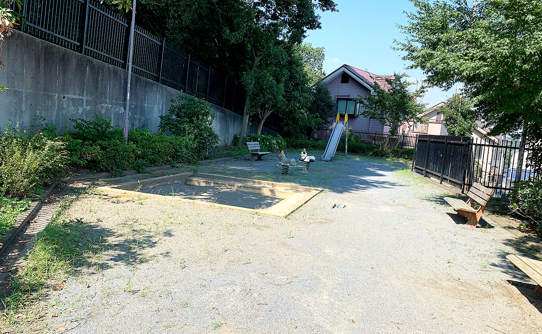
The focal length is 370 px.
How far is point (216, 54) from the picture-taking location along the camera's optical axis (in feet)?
62.8

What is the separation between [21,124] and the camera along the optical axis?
7922 mm

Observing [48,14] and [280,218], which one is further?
[48,14]

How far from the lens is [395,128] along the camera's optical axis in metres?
27.8

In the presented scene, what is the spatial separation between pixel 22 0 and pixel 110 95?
404 centimetres

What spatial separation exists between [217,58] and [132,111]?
8691 millimetres

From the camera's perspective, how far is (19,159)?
5711 mm

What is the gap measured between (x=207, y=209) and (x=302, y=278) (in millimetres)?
2995

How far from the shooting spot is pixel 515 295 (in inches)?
155

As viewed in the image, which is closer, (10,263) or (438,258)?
(10,263)

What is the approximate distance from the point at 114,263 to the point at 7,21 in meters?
2.76

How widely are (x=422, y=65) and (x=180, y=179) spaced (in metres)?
7.32

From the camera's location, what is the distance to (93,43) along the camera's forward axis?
10.2 metres

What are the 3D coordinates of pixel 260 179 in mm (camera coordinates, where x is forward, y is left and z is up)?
(10500, 294, -361)

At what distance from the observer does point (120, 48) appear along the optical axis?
11.4 metres

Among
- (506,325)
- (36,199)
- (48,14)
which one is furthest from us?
(48,14)

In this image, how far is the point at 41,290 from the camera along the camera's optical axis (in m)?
3.26

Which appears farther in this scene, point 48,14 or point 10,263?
point 48,14

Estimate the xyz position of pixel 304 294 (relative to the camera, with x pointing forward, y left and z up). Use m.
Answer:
(3.59, -0.33, -1.26)

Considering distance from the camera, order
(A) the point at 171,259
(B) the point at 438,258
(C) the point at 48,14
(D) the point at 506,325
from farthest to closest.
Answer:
1. (C) the point at 48,14
2. (B) the point at 438,258
3. (A) the point at 171,259
4. (D) the point at 506,325

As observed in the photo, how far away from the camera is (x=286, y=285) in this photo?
377cm

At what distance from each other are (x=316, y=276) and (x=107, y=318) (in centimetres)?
213

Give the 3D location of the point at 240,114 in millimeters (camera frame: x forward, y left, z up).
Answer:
(22047, 1807, 3159)
